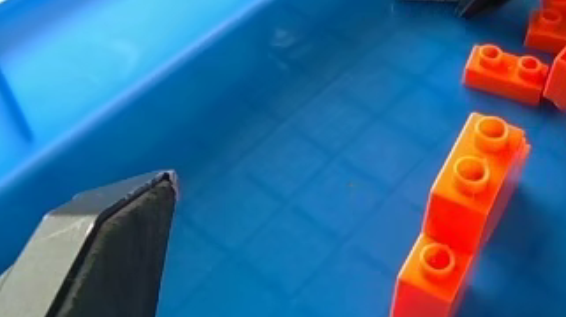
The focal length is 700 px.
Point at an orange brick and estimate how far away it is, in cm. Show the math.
Location: (476, 184)
Opposite edges: (446, 241), (505, 123)
Size in pixels = sqrt((505 - 446)^2 + (241 - 123)^2) = 132 px
Real size ≈ 3.3 cm
Distance = focal length * real size / size in pixels = 700 * 3.3 / 132 = 17.5 cm
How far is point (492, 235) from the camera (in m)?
0.21
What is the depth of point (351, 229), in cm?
20.8
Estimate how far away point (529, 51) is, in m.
0.26
